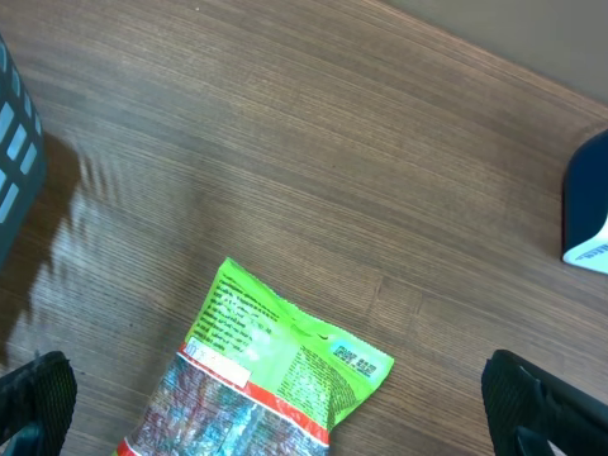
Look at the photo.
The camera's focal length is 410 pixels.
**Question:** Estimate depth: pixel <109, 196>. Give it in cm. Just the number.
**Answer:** 32.2

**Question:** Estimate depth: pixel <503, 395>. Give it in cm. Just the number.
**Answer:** 9.0

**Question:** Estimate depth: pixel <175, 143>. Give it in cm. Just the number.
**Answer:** 34.8

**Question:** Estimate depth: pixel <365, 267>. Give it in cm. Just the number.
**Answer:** 34.7

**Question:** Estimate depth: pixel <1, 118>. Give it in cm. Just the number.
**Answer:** 22.3

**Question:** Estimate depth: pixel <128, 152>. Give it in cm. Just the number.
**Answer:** 33.7

